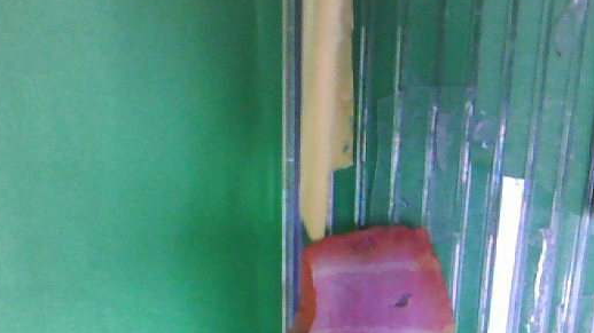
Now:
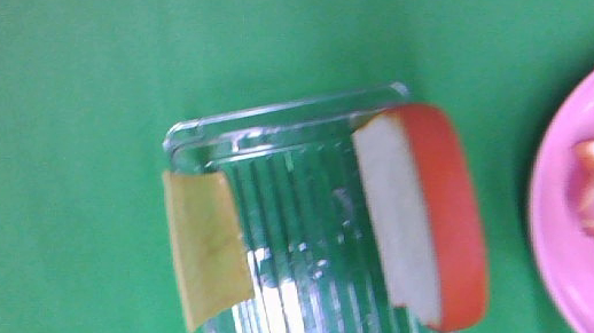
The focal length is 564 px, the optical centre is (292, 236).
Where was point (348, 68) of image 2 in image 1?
out of view
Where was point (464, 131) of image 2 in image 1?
out of view
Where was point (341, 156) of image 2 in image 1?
out of view
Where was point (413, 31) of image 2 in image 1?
out of view
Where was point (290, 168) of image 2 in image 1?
out of view
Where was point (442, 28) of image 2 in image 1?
out of view
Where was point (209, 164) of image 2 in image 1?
out of view
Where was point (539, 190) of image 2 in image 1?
out of view
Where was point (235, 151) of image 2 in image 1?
out of view
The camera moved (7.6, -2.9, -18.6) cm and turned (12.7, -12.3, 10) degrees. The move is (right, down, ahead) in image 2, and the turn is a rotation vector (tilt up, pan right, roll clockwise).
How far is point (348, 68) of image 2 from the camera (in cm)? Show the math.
Match in image 1: out of view, so can't triangulate
Depth by eye ~ 35.2 cm
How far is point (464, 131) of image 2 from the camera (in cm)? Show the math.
Match in image 1: out of view, so can't triangulate
Depth by eye ~ 34.7 cm
